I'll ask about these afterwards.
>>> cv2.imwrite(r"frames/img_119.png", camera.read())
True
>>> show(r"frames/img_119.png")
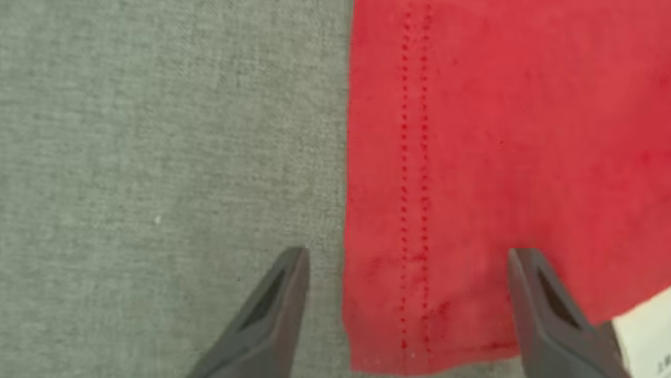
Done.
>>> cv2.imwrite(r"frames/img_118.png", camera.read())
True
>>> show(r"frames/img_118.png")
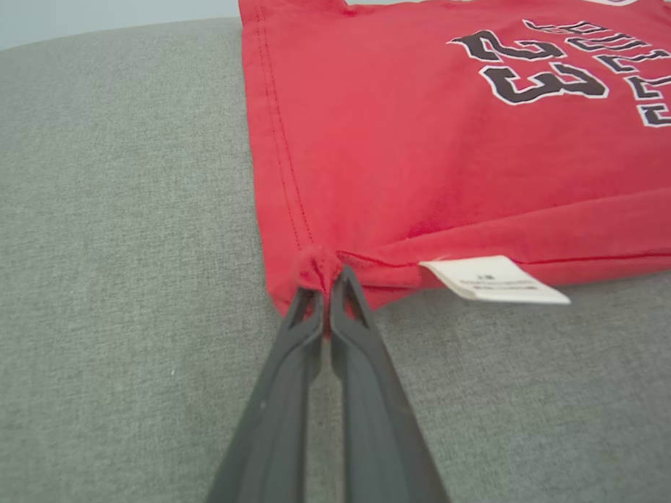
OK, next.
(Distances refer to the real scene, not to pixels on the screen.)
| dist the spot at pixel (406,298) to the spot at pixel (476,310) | 1.0 in |
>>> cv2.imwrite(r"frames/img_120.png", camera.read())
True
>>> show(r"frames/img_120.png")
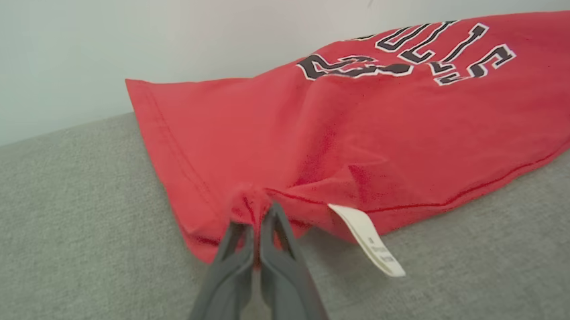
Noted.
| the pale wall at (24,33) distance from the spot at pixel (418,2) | 19.1 in |
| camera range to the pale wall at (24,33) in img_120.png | 12.3 in |
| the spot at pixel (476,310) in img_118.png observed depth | 5.3 in |
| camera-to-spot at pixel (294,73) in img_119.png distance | 4.6 in |
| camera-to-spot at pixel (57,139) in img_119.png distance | 4.5 in |
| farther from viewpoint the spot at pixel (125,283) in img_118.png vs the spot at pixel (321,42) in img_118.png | The spot at pixel (321,42) in img_118.png |
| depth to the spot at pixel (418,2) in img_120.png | 18.8 in |
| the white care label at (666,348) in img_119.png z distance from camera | 4.0 in |
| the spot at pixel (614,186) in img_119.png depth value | 4.3 in |
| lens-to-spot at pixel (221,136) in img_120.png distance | 8.1 in |
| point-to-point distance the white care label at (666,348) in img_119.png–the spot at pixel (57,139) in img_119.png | 5.5 in |
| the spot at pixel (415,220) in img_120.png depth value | 6.0 in |
